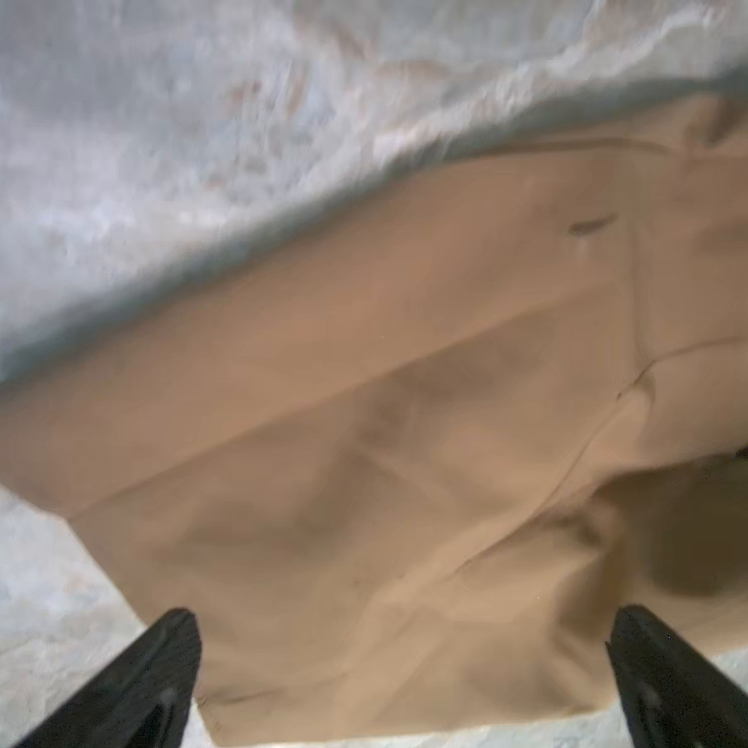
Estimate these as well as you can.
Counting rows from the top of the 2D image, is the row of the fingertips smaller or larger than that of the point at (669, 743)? smaller
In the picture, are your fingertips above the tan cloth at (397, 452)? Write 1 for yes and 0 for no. 0
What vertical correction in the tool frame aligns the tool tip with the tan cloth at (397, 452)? 0.039 meters down
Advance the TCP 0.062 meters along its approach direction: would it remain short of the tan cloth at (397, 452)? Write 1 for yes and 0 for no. 1
